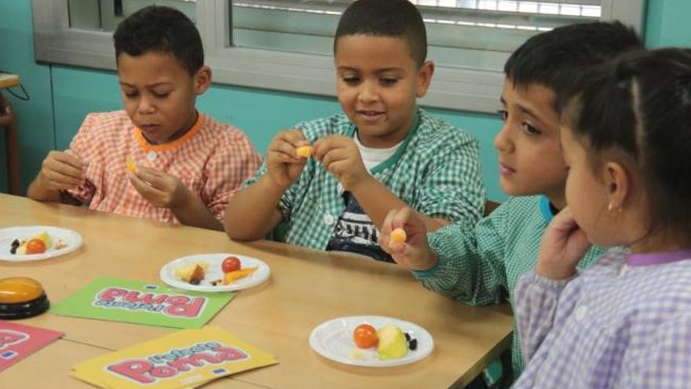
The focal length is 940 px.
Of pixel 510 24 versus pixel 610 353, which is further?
pixel 510 24

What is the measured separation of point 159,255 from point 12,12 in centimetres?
219

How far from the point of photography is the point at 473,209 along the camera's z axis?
192 cm

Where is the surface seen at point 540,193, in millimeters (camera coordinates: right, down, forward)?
(316, -1, 1519)

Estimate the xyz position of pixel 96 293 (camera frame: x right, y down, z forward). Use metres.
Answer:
(-0.43, 0.17, 1.62)

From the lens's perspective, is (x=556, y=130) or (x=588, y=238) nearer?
(x=588, y=238)

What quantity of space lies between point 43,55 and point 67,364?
2.50 m

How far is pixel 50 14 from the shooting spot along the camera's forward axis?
3586 mm

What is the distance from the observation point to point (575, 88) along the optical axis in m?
1.19

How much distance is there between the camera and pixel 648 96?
1.05 metres

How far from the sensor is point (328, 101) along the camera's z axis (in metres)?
3.13

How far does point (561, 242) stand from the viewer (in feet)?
4.31

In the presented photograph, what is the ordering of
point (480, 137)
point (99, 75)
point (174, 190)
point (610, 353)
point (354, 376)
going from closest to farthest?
point (610, 353) → point (354, 376) → point (174, 190) → point (480, 137) → point (99, 75)

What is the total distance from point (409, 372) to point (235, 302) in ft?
1.26

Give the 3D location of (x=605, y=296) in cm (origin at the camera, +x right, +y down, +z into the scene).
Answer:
(32, 12, 115)

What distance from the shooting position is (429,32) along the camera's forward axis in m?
3.07

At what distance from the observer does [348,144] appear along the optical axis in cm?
179

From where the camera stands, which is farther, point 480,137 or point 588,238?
point 480,137

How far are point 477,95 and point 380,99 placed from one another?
96 cm

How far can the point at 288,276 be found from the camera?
174 centimetres

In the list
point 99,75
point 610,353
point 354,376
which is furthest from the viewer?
point 99,75

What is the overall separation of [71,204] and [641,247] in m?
1.58

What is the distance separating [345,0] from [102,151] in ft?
3.81
